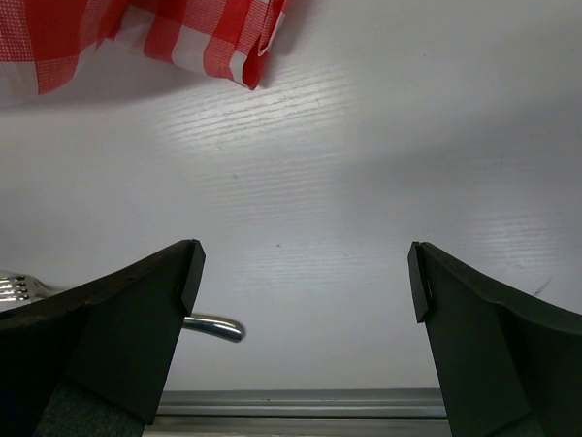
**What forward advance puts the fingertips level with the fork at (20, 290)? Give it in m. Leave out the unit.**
0.088

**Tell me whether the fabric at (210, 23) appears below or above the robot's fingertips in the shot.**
above

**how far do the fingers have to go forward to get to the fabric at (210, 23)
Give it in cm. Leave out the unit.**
16.1

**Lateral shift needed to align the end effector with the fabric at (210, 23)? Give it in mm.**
65 left

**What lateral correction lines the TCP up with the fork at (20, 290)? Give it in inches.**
11.3 left

